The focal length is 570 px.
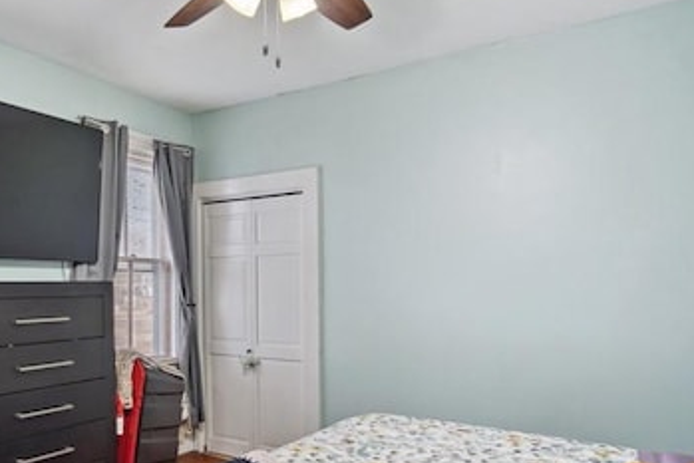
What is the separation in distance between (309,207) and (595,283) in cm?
162

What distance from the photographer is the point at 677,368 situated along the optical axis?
2841mm

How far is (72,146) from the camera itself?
299 cm

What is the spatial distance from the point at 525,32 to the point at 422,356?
68.5 inches

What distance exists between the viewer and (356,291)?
353 cm

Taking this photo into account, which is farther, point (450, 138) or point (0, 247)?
point (450, 138)

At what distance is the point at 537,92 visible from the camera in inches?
126

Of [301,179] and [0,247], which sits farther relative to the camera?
[301,179]

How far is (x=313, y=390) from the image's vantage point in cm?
355

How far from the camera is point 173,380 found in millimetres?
3089

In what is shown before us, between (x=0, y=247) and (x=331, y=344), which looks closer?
(x=0, y=247)

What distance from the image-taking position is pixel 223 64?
3.32 metres

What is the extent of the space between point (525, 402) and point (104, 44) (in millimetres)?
2854

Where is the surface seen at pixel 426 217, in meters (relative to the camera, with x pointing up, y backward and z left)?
(0.06, -3.39, -0.41)

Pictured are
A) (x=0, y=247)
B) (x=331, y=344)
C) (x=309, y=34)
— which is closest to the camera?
(x=0, y=247)

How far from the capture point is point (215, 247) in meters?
3.98

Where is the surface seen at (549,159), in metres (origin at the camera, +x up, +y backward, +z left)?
(0.33, -3.15, -0.96)

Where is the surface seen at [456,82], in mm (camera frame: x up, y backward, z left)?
(785, -3385, -549)

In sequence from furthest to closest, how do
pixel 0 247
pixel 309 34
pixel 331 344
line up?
1. pixel 331 344
2. pixel 309 34
3. pixel 0 247

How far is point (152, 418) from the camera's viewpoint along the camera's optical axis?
2.99m

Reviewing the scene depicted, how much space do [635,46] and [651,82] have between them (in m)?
0.18

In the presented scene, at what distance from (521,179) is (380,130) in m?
0.85

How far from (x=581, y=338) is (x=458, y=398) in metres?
0.67
